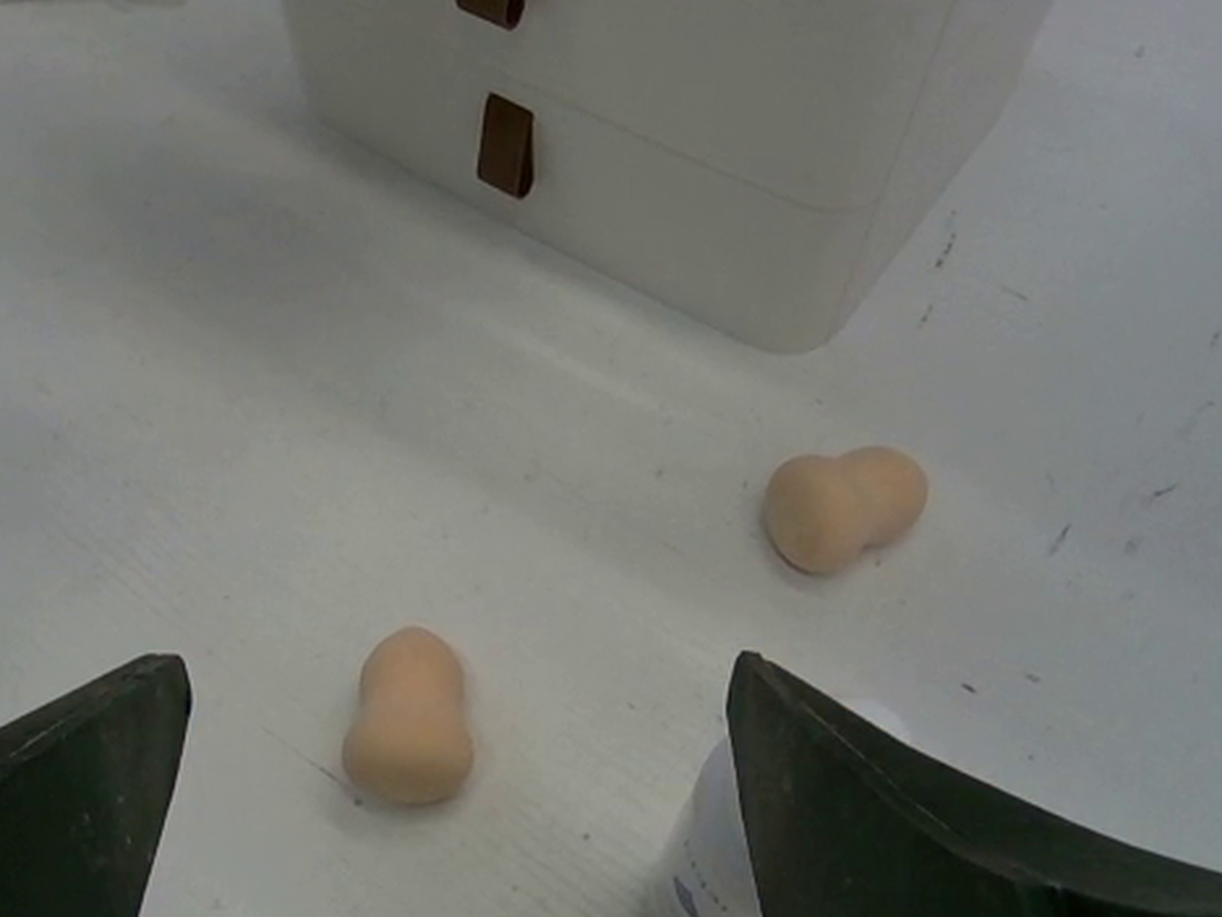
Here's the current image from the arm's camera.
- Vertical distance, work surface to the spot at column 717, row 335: 0.0 cm
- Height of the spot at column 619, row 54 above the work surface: 9.7 cm
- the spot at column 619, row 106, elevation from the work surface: 7.8 cm
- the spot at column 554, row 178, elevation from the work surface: 3.5 cm
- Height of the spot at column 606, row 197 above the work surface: 3.7 cm
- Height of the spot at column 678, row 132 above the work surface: 7.8 cm
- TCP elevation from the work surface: 18.1 cm
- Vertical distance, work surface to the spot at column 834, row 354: 0.0 cm
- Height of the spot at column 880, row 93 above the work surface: 11.6 cm
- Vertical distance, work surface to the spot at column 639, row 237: 2.7 cm
